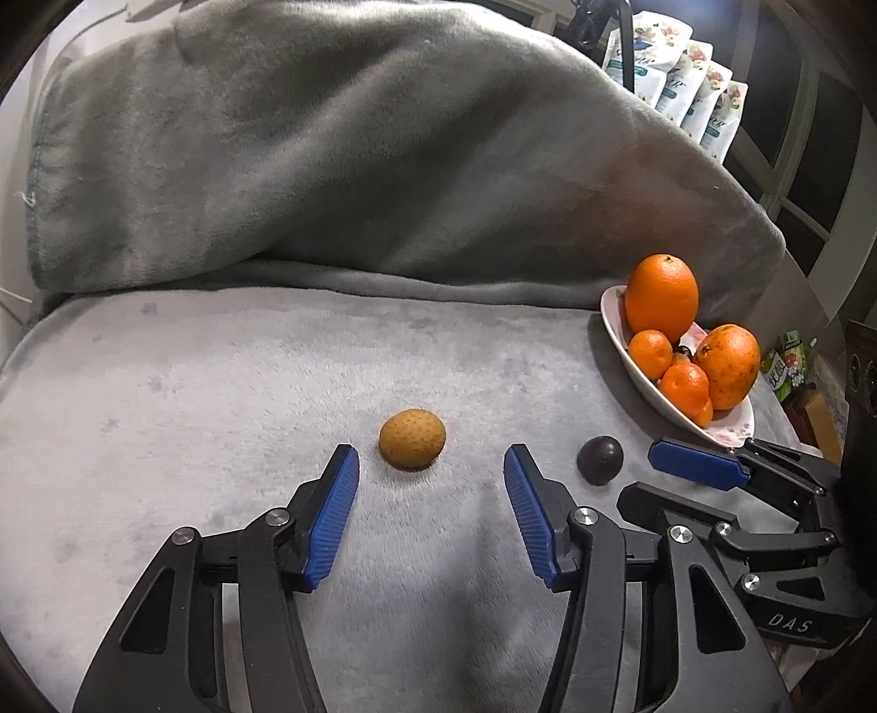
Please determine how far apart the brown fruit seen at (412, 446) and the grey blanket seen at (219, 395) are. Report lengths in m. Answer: Approximately 0.098 meters.
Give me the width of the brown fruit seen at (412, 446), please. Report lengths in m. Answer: About 0.028 meters.
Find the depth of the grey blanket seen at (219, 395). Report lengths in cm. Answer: It's 14.1 centimeters away.
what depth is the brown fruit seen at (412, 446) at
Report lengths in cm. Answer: Looks like 13.3 centimeters.
